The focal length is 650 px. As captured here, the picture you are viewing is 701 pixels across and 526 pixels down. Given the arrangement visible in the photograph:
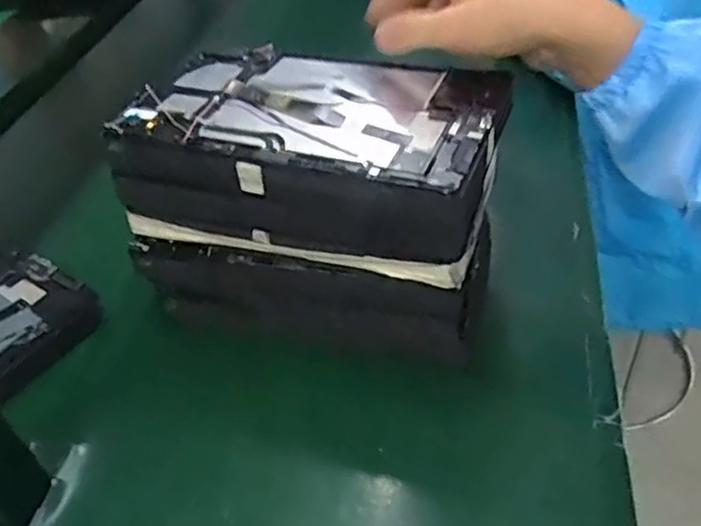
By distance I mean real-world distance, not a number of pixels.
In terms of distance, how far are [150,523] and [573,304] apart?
34.5 centimetres

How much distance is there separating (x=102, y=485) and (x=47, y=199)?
2.090m

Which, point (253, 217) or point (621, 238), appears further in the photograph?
point (621, 238)

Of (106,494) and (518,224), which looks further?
(518,224)

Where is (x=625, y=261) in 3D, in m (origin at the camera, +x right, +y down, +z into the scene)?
(0.412, -0.001, 1.001)

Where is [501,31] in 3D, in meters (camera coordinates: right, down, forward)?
(0.092, -0.142, 0.409)

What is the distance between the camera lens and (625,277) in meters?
1.024

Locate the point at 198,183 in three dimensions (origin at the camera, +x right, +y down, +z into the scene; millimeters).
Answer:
(-100, -53, 425)

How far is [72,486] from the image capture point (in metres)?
0.405

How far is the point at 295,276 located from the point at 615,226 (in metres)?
0.666

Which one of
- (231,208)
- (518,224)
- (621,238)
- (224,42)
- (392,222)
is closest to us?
(392,222)

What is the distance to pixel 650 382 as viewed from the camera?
133.9 centimetres

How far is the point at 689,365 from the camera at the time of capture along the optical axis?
133.4cm

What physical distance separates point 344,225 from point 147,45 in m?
1.605

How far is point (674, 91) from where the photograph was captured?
1.269 feet

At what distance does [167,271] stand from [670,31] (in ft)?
1.173

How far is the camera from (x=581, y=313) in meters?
0.502

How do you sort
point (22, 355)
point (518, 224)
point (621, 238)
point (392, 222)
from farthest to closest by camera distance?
point (621, 238), point (518, 224), point (22, 355), point (392, 222)

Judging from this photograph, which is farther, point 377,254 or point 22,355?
point 22,355

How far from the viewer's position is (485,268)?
0.509m

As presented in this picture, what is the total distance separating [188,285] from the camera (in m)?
0.483

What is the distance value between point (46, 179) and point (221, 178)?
203.7 cm

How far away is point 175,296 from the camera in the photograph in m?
0.495
